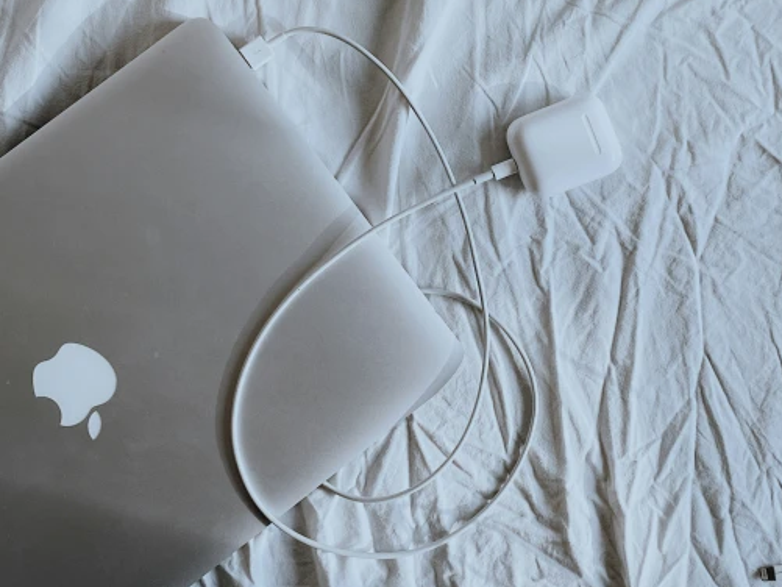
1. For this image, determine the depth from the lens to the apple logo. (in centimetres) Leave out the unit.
67.5
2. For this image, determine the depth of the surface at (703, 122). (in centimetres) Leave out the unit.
78.6
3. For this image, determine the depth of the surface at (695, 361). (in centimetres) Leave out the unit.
76.5
